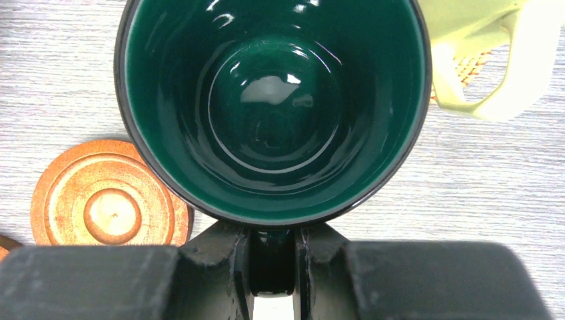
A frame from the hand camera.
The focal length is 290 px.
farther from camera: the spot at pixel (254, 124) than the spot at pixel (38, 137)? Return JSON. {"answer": false}
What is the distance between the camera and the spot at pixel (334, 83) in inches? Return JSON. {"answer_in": 5}
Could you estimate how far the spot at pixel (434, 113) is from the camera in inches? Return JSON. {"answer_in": 8}
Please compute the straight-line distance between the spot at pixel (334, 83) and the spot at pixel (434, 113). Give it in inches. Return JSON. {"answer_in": 5}
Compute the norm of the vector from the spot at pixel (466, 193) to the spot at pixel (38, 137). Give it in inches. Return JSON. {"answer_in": 12}
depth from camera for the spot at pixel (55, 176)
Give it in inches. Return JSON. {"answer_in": 8}
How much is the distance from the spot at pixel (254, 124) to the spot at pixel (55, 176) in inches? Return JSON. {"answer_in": 6}
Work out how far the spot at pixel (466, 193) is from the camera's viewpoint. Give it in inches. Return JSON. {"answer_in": 8}
